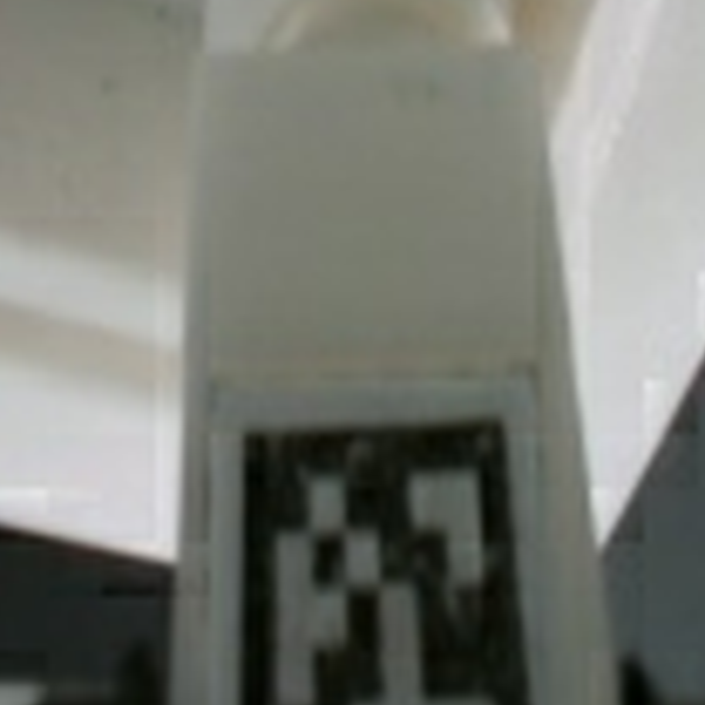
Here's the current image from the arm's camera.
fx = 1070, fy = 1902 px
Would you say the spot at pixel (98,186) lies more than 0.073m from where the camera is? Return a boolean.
True
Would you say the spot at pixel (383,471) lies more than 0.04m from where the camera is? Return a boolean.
True
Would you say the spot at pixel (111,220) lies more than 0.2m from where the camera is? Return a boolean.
False
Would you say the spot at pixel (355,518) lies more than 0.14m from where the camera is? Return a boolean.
False
